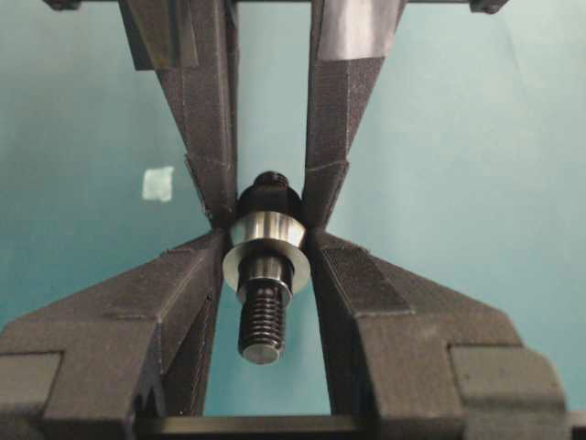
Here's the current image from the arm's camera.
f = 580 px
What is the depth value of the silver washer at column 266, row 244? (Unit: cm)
approximately 14.9 cm
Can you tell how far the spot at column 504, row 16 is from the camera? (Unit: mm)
approximately 319 mm
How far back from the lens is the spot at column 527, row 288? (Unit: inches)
approximately 9.7 in
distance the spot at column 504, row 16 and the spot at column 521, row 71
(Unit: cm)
approximately 3.8 cm
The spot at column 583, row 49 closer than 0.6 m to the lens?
yes
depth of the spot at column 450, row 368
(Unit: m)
approximately 0.073 m
